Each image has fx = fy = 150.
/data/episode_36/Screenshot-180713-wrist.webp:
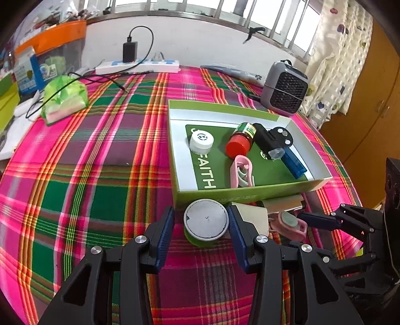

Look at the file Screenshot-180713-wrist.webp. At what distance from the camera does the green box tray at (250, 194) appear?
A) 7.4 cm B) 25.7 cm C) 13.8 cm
C) 13.8 cm
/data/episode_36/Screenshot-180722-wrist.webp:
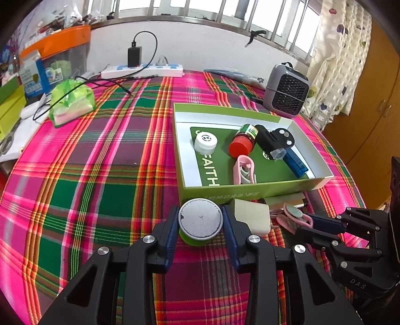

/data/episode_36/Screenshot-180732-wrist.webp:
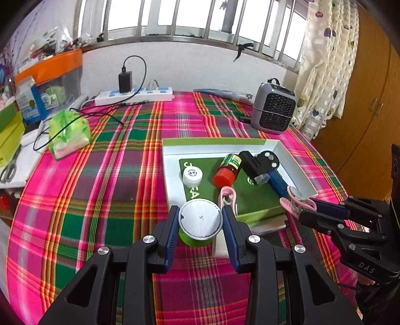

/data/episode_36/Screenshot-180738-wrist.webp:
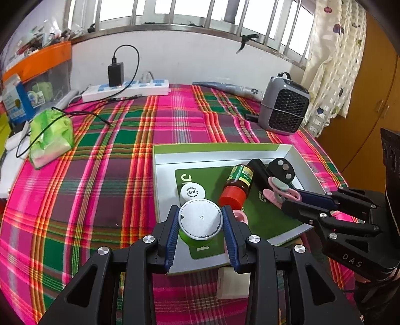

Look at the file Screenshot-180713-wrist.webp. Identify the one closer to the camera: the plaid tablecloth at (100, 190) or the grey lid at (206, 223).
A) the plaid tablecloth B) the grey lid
B) the grey lid
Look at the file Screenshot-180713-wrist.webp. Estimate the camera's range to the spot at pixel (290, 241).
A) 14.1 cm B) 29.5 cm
A) 14.1 cm
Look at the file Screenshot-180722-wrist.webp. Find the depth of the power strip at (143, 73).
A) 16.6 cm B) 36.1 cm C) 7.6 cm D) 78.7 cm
B) 36.1 cm
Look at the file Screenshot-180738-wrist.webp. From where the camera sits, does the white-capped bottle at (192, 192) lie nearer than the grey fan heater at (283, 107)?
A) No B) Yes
B) Yes
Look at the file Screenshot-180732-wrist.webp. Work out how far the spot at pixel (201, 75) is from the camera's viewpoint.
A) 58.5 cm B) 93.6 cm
A) 58.5 cm
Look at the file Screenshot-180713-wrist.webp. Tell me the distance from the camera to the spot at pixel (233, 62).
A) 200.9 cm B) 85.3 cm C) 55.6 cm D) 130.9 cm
C) 55.6 cm
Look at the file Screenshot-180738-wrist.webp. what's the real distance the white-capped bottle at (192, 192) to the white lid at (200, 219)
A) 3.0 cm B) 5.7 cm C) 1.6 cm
B) 5.7 cm
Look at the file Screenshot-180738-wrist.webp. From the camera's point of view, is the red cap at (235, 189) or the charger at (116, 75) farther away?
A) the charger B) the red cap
A) the charger
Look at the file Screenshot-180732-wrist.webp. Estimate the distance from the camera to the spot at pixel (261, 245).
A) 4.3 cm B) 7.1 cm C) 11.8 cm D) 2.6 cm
B) 7.1 cm
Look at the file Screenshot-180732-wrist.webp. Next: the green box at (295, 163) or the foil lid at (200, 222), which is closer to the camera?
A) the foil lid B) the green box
A) the foil lid
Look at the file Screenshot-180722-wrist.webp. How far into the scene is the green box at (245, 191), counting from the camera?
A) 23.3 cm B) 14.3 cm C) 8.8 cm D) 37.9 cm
B) 14.3 cm
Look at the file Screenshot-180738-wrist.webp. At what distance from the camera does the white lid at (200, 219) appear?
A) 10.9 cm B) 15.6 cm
A) 10.9 cm
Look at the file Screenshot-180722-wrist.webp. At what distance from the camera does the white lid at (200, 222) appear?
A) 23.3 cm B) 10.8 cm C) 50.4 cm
B) 10.8 cm
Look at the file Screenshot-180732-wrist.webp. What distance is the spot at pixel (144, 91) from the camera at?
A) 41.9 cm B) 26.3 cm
A) 41.9 cm
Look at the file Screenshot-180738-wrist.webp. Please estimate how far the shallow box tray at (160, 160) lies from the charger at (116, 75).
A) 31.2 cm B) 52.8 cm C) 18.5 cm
A) 31.2 cm
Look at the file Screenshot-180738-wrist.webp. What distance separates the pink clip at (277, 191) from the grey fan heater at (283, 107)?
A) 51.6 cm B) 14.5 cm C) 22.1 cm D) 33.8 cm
C) 22.1 cm
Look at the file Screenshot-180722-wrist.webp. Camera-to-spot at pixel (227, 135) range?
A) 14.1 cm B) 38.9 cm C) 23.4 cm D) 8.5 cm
C) 23.4 cm
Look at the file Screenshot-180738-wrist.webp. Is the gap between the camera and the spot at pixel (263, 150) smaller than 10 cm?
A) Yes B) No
B) No
